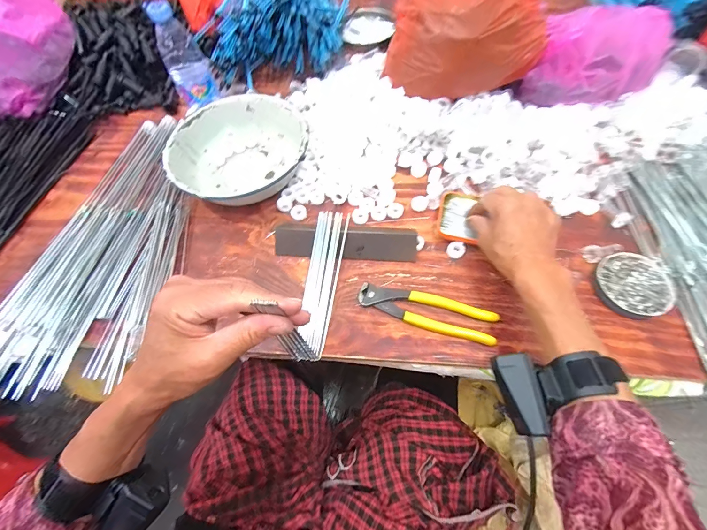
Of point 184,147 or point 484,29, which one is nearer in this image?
point 484,29

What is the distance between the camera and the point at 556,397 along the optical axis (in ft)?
0.91

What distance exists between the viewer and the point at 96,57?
60.8cm

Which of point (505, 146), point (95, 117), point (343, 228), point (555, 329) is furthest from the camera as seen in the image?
point (95, 117)

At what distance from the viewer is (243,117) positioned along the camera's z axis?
0.54 metres

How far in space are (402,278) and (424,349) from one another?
96mm

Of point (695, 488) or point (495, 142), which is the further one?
point (695, 488)

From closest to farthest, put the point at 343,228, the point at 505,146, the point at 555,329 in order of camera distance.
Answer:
1. the point at 555,329
2. the point at 343,228
3. the point at 505,146

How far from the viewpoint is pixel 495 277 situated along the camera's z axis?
0.42 m

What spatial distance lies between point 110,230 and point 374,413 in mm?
496

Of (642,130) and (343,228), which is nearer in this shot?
(343,228)

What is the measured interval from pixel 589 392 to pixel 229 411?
1.563ft

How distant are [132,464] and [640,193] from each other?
68.8cm

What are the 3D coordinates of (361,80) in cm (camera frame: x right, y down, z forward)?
(1.4, -32.7, 56.6)

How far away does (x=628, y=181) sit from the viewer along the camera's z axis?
0.47 m

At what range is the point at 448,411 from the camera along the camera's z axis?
0.50 meters

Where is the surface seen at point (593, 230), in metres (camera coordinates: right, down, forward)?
(0.334, -0.047, 0.444)

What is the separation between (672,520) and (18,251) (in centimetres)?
78.4

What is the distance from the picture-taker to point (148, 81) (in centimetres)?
61.3

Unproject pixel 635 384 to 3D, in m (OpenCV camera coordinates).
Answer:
(0.328, 0.139, 0.371)

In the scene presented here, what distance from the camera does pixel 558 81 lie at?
48.8 centimetres

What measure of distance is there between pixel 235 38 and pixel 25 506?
27.93 inches

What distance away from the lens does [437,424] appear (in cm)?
47.3
